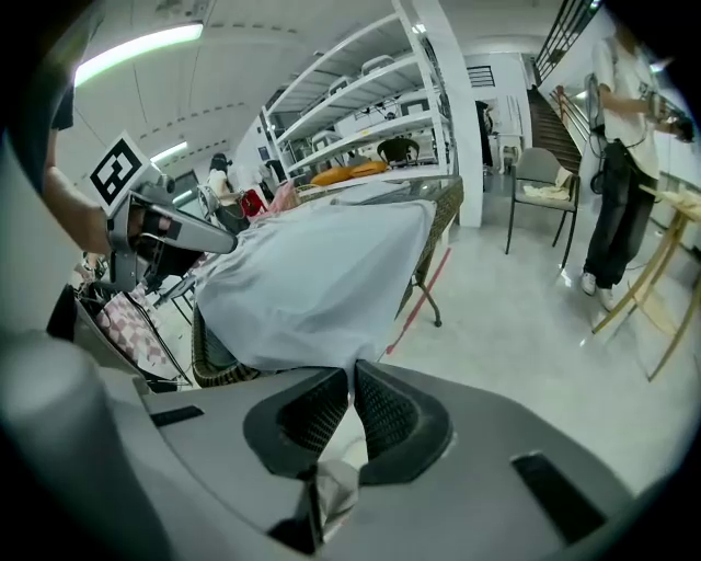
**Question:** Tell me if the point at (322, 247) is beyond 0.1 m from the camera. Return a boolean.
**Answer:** True

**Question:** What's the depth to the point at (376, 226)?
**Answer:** 0.183 m

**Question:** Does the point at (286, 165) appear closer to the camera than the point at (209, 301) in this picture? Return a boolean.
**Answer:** False

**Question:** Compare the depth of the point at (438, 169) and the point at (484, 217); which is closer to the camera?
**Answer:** The point at (438, 169)

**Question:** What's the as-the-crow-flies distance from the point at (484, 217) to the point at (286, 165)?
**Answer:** 2.570 m

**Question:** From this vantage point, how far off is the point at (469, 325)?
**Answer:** 0.703 m

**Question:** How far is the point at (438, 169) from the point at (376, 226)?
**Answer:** 1.395 m

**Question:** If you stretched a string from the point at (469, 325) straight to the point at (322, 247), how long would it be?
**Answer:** 0.849 m

